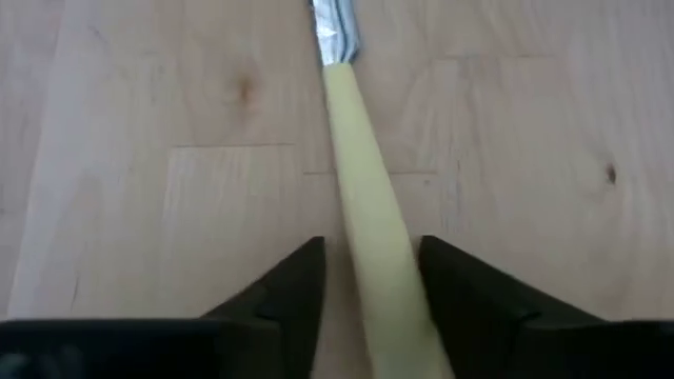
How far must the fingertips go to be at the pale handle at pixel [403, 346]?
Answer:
about 3.1 centimeters
